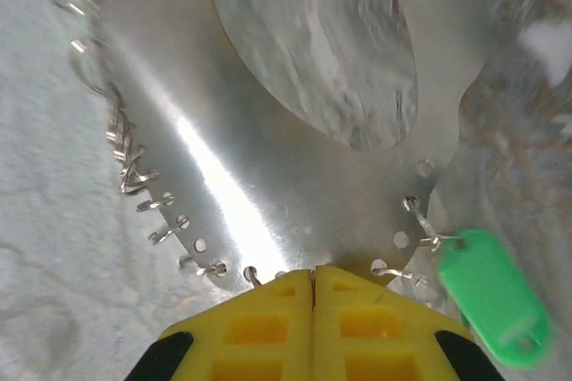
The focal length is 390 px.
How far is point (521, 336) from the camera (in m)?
0.12
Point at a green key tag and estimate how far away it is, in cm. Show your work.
Pixel: (487, 296)
Endpoints: (466, 319), (524, 279)
Apparent size = sqrt((524 - 466)^2 + (319 - 279)^2) = 70 px
Real size: about 2.2 cm
Depth = focal length * real size / apparent size = 390 * 2.2 / 70 = 12.3 cm
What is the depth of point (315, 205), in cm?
13.2
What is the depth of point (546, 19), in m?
0.13
